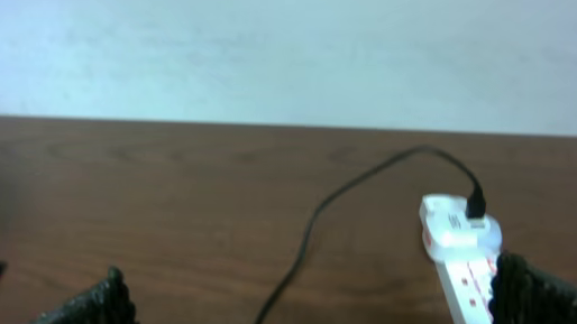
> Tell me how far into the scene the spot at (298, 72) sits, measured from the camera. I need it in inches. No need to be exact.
23 in.
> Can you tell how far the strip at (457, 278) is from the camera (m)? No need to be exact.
0.33 m.
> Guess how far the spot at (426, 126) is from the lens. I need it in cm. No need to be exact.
61 cm.
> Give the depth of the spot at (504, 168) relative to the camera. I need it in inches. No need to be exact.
20 in.
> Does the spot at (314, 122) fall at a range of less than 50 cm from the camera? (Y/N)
N.
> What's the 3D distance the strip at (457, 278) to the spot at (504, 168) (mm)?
266 mm.
